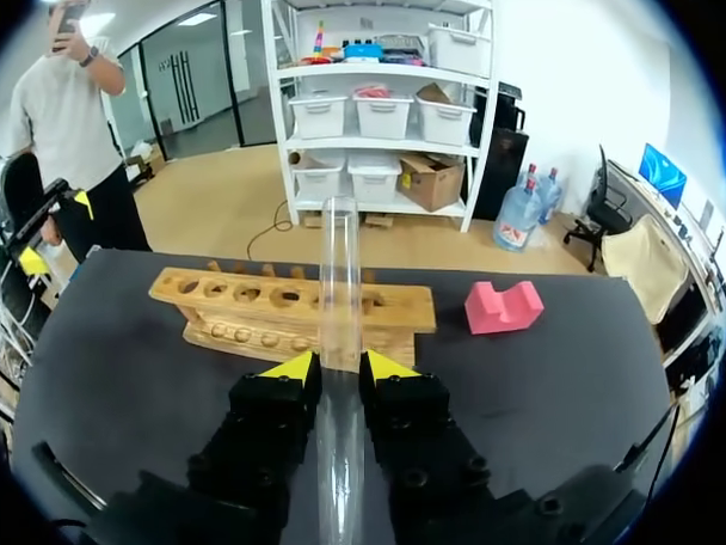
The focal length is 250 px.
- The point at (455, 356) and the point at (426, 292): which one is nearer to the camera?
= point at (426, 292)
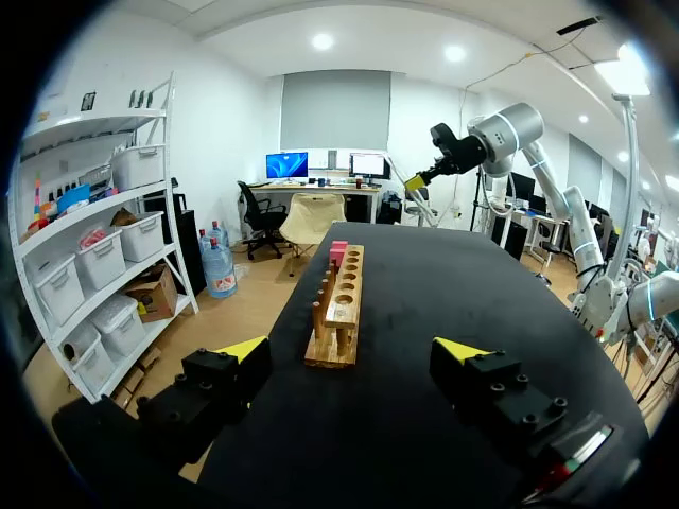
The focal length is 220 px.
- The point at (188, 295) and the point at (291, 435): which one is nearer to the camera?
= point at (291, 435)
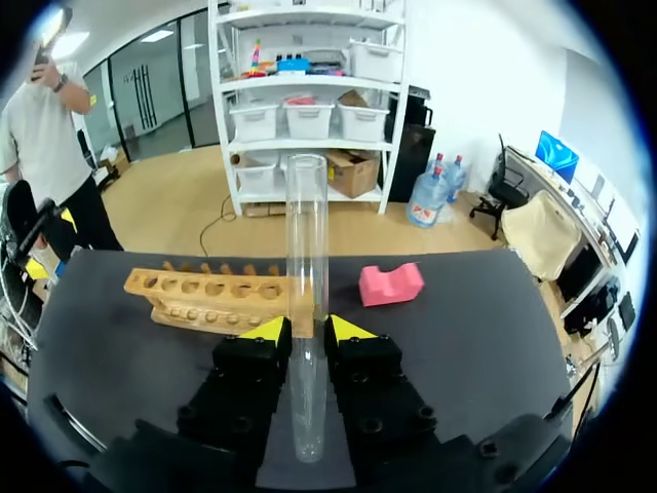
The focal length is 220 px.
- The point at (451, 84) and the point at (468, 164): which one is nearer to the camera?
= point at (451, 84)
